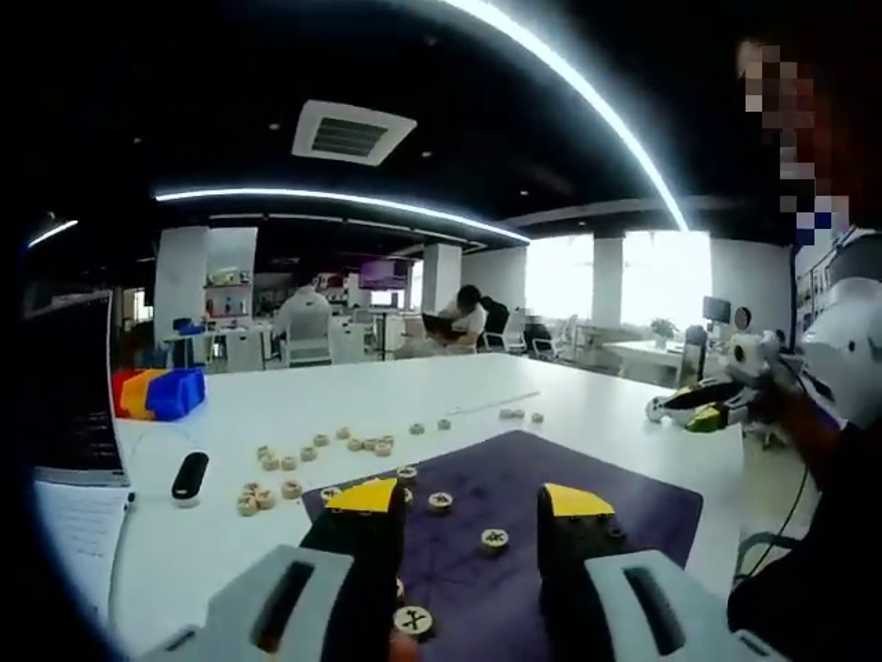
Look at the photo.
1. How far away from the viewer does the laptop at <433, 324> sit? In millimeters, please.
approx. 2550 mm
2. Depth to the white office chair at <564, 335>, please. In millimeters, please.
approx. 4688 mm
